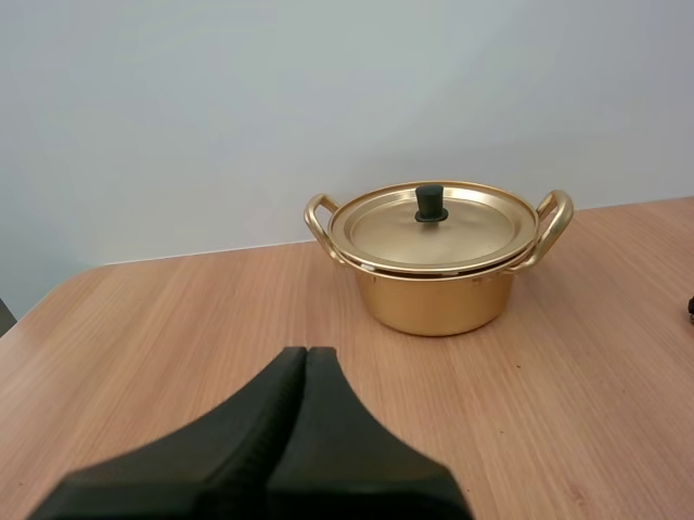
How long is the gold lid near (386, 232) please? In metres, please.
0.163 metres
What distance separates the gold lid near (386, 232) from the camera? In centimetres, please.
33.8 centimetres
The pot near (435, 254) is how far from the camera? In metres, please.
0.301 metres
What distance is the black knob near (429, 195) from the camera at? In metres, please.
0.327 metres
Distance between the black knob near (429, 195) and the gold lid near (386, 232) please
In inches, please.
1.7 inches
